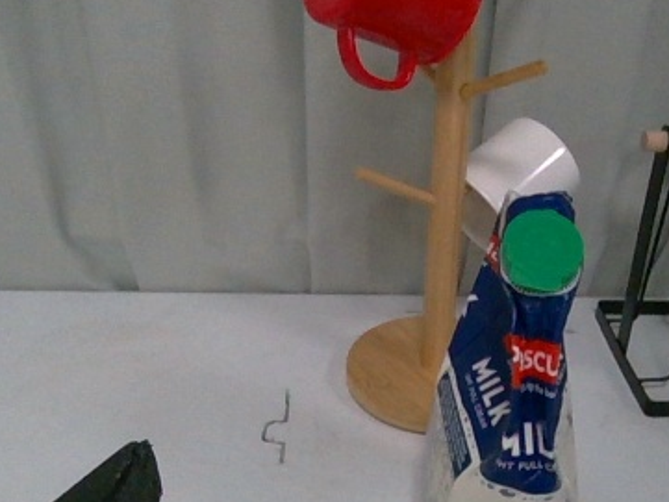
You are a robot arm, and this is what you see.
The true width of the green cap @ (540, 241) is 29 millimeters.
